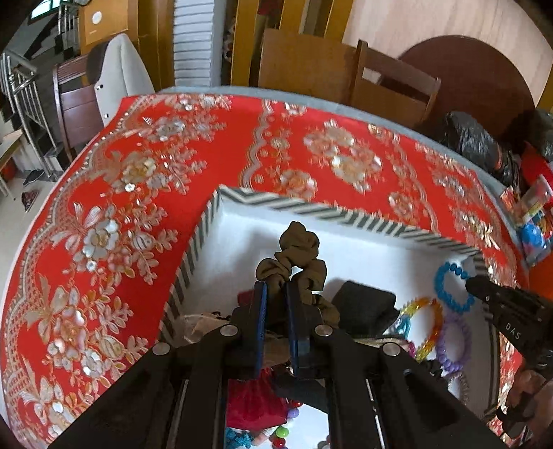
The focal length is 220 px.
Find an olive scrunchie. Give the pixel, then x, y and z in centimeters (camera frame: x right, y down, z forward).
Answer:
[295, 249], at (1.2, 1.6, 13.7)

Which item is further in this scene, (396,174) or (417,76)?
(417,76)

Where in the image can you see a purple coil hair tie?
(454,345)

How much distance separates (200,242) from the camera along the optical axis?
0.163 m

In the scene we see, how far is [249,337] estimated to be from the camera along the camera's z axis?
0.256 feet

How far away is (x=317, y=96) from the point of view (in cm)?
76.1

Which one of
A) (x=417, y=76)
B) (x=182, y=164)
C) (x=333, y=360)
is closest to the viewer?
(x=333, y=360)

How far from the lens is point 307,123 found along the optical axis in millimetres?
351

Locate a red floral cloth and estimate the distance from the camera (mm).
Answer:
[134, 206], 204 mm

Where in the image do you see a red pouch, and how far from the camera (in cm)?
(252, 403), 10.1 cm

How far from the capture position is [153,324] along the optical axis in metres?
0.142

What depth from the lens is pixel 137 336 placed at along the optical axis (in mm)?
133

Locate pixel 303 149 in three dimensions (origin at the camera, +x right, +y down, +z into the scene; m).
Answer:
(0.039, -0.107, 0.301)

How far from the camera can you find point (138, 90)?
0.554m

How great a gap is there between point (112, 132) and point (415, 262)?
50.1cm

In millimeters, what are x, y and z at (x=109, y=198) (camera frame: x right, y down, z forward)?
(-199, -33, 206)

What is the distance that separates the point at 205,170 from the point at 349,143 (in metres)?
0.236

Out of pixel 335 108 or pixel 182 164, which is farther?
pixel 335 108

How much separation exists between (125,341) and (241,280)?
116 millimetres

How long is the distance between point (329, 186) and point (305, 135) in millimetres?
115

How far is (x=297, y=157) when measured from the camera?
0.288m
